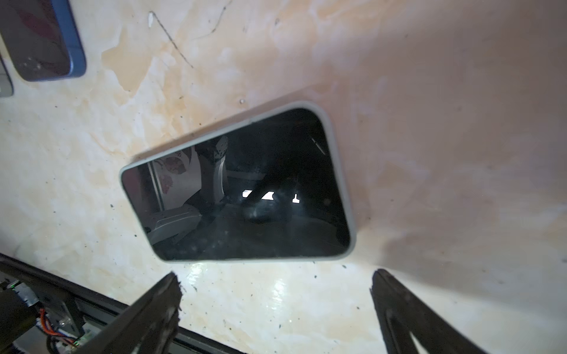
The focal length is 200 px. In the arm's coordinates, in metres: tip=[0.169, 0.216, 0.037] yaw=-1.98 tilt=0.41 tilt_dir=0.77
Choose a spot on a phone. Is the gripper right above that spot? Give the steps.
Phone: at (239, 189)
Going straight down, the gripper lands at: (285, 255)
Gap right in the picture ~ -0.027 m
Gap up in the picture ~ 0.033 m
Picture right, in the arm's axes = (cos(yaw), sin(yaw)) = (cos(-1.98), sin(-1.98)) = (-0.398, -0.917)
Picture up, in the arm's axes = (-sin(yaw), cos(yaw)) = (0.917, -0.398)
Move = gap right * picture right + gap up * picture up = -0.027 * (-0.398, -0.917) + 0.033 * (0.917, -0.398) = (0.041, 0.012) m
Target = tip + move = (0.169, 0.216) + (0.041, 0.012) = (0.210, 0.228) m
Distance to move = sqrt(0.041**2 + 0.012**2) = 0.043 m
Lined up (within 0.02 m)? 0.043 >= 0.02, so no
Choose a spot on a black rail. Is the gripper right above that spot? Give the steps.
Black rail: at (91, 301)
Going straight down, the gripper lands at: (285, 255)
Gap right in the picture ~ -0.255 m
Gap up in the picture ~ -0.150 m
Picture right, in the arm's axes = (cos(yaw), sin(yaw)) = (cos(-1.98), sin(-1.98)) = (-0.398, -0.917)
Picture up, in the arm's axes = (-sin(yaw), cos(yaw)) = (0.917, -0.398)
Move = gap right * picture right + gap up * picture up = -0.255 * (-0.398, -0.917) + (-0.150) * (0.917, -0.398) = (-0.036, 0.294) m
Target = tip + move = (0.169, 0.216) + (-0.036, 0.294) = (0.133, 0.510) m
Distance to move = sqrt((-0.036)**2 + 0.294**2) = 0.296 m
Lined up (within 0.02 m)? 0.296 >= 0.02, so no
